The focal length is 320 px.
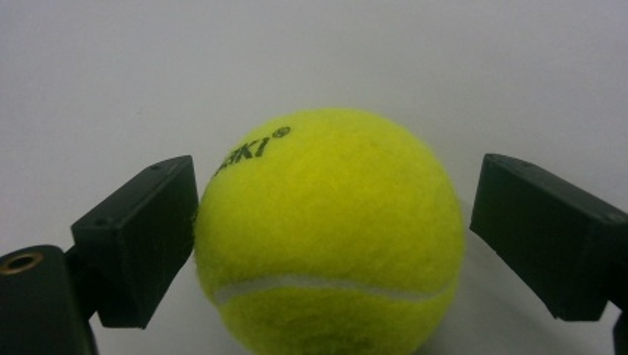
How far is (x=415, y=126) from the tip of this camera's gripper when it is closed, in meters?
0.044

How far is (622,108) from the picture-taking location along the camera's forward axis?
11.4 centimetres

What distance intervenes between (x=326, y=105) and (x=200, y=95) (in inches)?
2.49

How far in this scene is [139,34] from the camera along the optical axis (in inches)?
7.10

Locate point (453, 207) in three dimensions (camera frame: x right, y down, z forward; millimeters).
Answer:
(31, 7, 70)

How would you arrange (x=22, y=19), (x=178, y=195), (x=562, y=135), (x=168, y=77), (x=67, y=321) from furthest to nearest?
(x=22, y=19) > (x=168, y=77) > (x=562, y=135) > (x=178, y=195) > (x=67, y=321)

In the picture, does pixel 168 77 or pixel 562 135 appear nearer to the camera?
pixel 562 135

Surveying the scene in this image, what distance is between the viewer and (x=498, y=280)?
0.339 ft

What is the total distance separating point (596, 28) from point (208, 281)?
0.545 feet

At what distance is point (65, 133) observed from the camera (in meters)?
0.165

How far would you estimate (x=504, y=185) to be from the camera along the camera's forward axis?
0.269 ft

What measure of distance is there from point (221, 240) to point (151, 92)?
131mm

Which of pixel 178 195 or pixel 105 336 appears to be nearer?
pixel 178 195

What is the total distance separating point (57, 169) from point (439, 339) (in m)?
0.184

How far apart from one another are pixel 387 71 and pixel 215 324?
122 millimetres

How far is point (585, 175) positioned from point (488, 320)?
0.060 meters

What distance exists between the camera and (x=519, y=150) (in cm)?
11.6

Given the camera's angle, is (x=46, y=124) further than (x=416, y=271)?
Yes

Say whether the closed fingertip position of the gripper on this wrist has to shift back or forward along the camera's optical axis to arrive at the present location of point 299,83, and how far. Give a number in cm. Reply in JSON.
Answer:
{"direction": "forward", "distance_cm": 3.4}

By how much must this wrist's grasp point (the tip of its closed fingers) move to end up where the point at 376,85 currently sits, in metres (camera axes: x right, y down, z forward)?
(0.018, -0.046, 0.026)

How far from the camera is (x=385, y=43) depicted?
0.145 m

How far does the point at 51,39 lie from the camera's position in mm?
195

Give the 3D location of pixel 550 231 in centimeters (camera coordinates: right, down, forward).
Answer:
(5.1, 1.2, 6.9)

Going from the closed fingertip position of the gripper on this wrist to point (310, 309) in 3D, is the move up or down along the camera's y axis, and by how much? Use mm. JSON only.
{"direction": "down", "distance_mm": 18}

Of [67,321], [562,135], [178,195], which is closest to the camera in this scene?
[67,321]

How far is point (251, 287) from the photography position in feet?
0.198

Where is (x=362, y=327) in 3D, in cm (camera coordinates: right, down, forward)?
(0.9, 2.9, 6.1)
